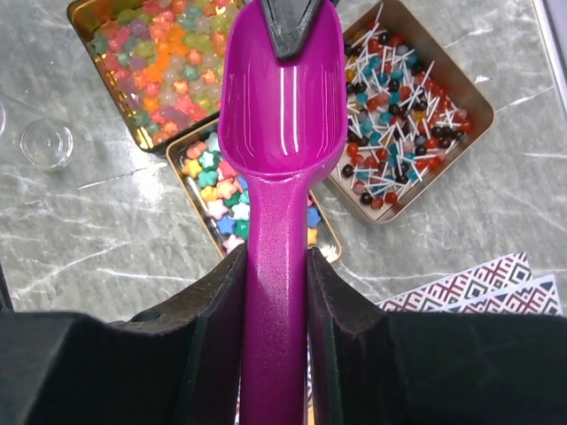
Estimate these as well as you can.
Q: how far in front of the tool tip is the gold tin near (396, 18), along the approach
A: 33.2 cm.
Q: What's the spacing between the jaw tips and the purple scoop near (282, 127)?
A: 6.9 cm.
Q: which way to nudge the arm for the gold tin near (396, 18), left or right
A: Right.
